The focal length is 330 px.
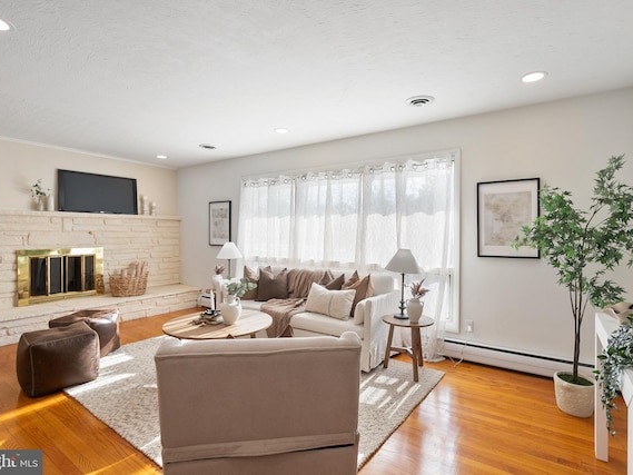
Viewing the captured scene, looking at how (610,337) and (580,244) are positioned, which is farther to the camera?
(580,244)

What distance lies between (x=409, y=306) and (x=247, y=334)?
1481 millimetres

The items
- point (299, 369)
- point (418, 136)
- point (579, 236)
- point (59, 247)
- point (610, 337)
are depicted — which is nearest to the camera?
point (299, 369)

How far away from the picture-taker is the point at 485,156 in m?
3.29

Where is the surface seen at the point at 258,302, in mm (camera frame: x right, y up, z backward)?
(-730, -817, -4208)

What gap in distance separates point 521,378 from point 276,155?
402 centimetres

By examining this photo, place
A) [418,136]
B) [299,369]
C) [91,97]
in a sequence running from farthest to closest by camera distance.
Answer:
[418,136], [91,97], [299,369]

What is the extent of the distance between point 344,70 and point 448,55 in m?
0.71

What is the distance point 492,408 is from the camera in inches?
98.4

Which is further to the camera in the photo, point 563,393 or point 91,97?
point 91,97

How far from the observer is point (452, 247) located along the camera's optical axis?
3462mm

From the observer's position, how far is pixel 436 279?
3.56 metres

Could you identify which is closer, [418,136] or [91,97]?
[91,97]

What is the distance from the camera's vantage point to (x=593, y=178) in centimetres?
279

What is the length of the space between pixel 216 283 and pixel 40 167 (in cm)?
300

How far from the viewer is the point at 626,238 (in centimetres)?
212

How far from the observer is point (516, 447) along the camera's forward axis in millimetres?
2041

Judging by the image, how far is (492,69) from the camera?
2.38 metres

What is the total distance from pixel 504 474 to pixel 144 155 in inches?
221

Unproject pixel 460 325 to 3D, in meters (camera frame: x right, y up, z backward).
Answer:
(1.50, -0.92, -3.43)

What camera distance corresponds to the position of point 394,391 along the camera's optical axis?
279 centimetres

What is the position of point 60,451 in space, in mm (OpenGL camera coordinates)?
(-1557, -1301, -2040)

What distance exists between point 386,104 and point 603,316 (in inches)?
90.8
